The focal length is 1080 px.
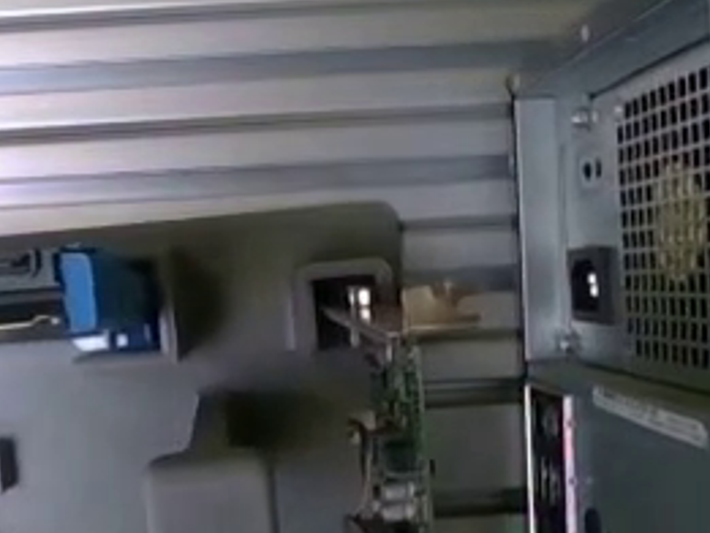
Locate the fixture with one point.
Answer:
[80,341]

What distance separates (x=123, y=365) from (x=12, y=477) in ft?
0.179

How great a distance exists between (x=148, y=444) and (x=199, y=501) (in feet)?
0.455

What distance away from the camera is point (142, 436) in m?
0.365

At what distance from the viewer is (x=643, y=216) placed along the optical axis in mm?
307

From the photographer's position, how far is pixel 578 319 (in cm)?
36.2

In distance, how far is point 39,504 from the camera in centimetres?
36.1

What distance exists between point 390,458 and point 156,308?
86 millimetres

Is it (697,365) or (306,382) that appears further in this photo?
(306,382)

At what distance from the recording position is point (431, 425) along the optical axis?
1.260 feet

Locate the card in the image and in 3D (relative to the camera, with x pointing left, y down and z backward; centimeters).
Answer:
(401, 422), at (-1.3, 4.6, -31.4)

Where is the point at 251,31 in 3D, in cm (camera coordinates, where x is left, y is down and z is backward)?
(3.7, -8.2, -37.9)

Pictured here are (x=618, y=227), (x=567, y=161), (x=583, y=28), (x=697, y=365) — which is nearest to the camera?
(x=697, y=365)

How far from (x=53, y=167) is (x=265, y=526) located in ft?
0.609

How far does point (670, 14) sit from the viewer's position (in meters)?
0.258

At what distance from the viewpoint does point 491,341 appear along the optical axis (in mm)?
387

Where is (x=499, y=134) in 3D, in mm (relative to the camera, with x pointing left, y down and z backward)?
(-50, -46, -388)

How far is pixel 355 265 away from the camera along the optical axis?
1.112ft

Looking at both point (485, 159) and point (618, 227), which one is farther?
point (485, 159)
